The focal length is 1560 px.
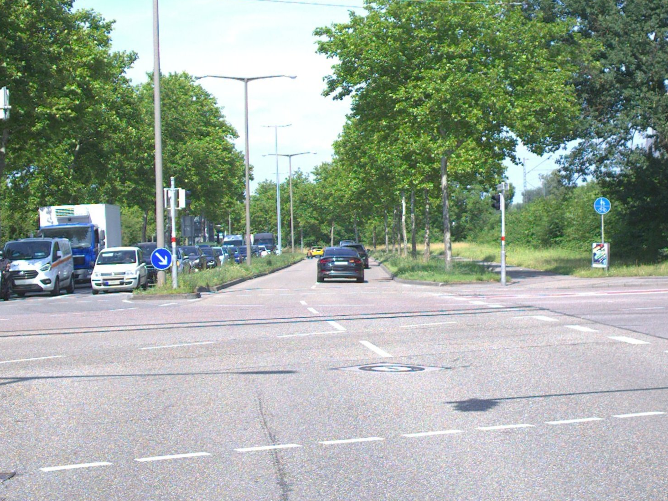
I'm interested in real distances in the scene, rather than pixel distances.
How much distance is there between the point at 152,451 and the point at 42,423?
201 cm

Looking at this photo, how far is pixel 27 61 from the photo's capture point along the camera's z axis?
159ft

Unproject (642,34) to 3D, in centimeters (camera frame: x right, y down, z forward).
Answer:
(1251, -871, 6306)

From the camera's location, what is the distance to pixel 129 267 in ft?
168

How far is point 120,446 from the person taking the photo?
10.9 meters

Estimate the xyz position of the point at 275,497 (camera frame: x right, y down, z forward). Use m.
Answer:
(-0.33, 1.38, 8.83)

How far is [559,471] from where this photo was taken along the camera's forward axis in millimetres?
9763

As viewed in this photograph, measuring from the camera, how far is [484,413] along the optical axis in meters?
12.8

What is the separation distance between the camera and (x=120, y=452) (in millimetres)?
10664

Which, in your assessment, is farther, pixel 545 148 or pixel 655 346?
pixel 545 148

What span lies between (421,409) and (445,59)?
150 ft

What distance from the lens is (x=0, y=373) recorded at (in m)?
16.9

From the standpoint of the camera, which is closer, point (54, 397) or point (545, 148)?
point (54, 397)

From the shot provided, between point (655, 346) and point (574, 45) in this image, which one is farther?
point (574, 45)

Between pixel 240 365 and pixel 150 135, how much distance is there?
202 ft

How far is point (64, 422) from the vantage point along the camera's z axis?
12386 mm

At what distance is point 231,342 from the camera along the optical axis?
851 inches

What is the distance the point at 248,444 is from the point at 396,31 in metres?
49.0

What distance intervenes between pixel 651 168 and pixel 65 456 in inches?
2281

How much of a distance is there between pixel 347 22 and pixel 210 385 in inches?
1810

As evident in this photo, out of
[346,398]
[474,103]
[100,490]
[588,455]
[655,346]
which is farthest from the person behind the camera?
[474,103]

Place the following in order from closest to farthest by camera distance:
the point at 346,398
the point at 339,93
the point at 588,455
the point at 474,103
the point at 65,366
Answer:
the point at 588,455 → the point at 346,398 → the point at 65,366 → the point at 474,103 → the point at 339,93

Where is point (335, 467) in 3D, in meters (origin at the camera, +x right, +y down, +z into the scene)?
(0.01, 1.36, 9.86)
